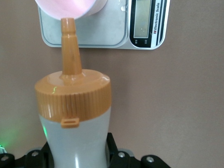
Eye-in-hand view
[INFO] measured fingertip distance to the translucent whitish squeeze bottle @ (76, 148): 73 mm
